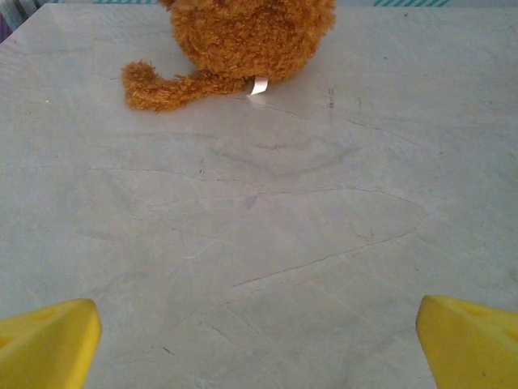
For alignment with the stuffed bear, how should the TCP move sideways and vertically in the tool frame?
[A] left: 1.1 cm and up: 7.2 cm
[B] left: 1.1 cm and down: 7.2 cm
A
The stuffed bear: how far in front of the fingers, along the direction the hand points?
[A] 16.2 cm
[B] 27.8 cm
A
